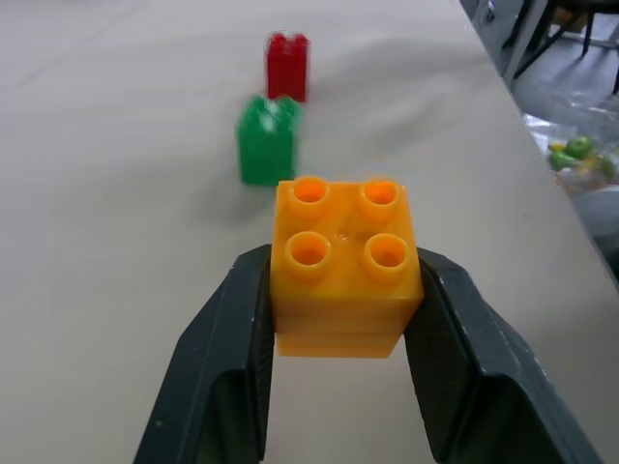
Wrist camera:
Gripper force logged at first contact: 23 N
Let me know the depth of pixel x=413, y=316.

8.4cm.

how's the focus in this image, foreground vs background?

Held block fairly sharp, background blurry

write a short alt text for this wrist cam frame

A gripper with dark fingers holds a toy brick above a pale tabletop with two more blocks behind it.

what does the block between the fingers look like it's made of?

Shiny plastic

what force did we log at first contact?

The logged force at first contact was 23 N.

